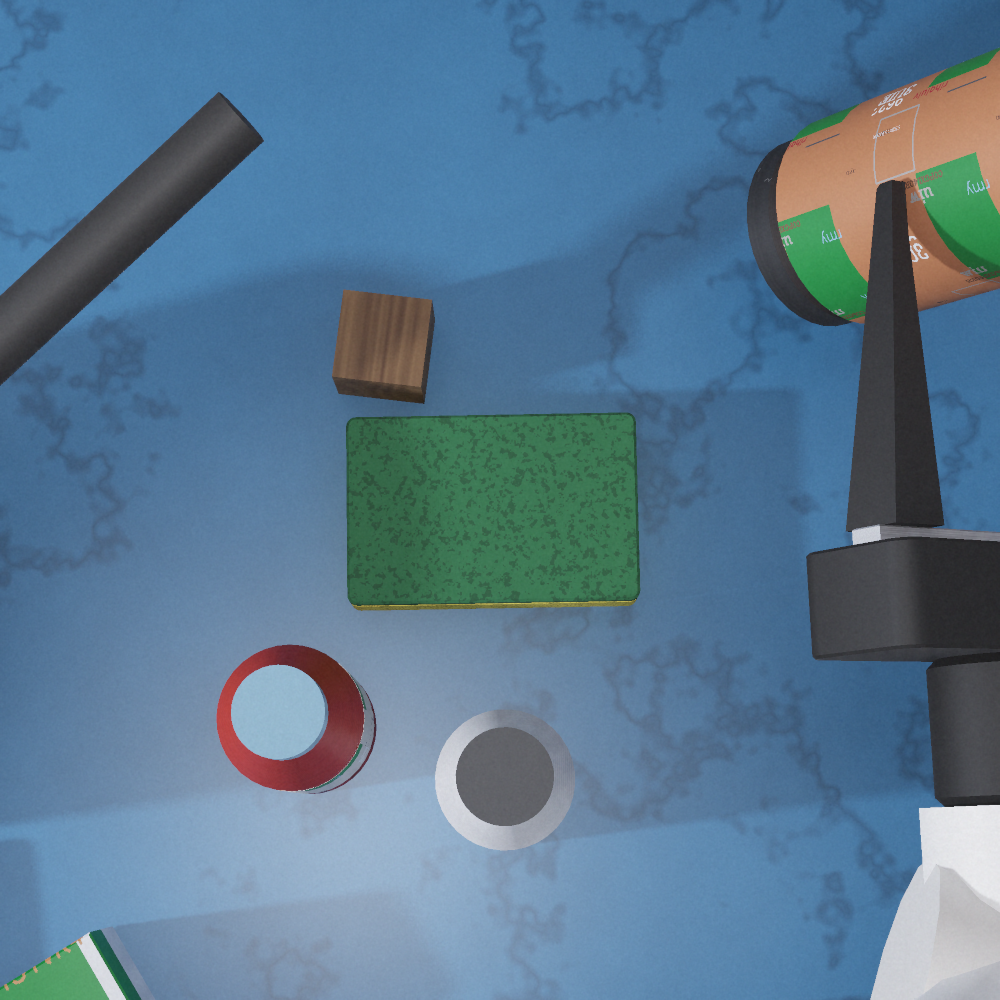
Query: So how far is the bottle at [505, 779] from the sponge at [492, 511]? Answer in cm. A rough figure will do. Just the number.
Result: 16
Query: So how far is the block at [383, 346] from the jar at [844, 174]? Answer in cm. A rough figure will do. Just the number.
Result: 18
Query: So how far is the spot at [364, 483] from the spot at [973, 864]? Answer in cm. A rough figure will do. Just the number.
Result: 26
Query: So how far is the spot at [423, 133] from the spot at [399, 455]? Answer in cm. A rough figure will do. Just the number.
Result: 13
